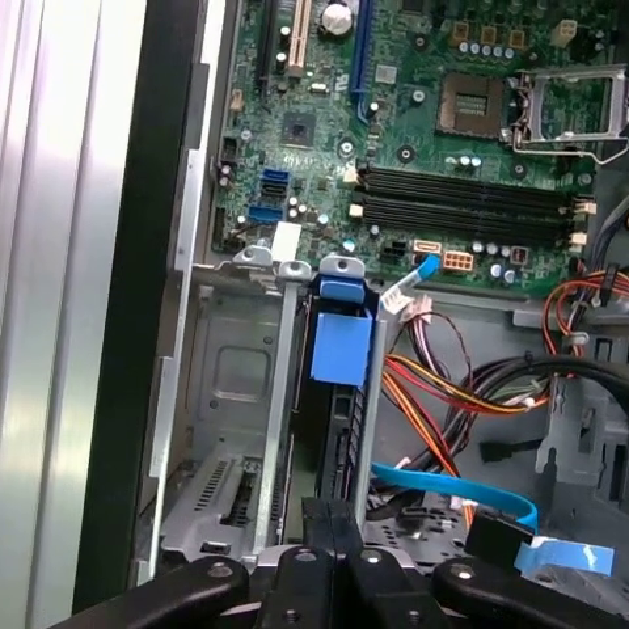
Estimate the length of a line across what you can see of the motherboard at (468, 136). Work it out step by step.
Physical size: about 24.9 cm
Opposite edges: (227, 109), (621, 154)
Size in the image = sqrt((621 - 227)^2 + (154 - 109)^2) = 397 px
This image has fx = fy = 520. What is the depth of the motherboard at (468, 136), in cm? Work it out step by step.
Distance = focal length * physical size / size in the image = 520 * 24.9 / 397 = 32.6 cm
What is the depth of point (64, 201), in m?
0.356
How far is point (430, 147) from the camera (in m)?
0.338
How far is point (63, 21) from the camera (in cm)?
35.5
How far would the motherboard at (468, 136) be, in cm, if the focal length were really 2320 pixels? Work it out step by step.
Distance = focal length * physical size / size in the image = 2320 * 24.9 / 397 = 145.5 cm
